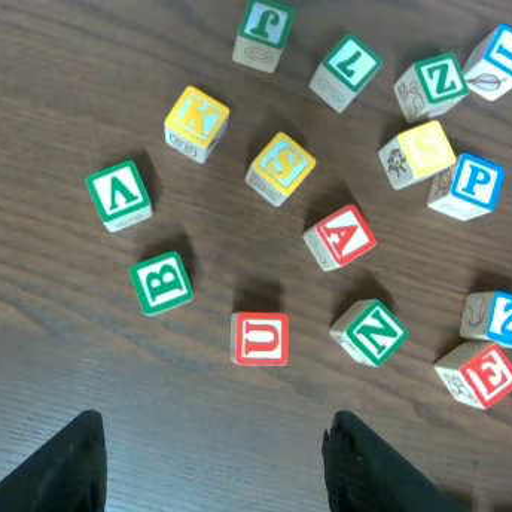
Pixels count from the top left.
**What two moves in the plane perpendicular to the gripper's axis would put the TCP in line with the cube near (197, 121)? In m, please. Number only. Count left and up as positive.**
(0.009, 0.024)

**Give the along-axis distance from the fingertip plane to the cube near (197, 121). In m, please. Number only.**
0.230

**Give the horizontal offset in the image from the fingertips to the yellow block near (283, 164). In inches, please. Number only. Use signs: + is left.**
-1.7

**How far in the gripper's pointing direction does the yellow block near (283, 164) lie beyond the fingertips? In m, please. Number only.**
0.219

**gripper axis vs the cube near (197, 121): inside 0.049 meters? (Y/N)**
Y.

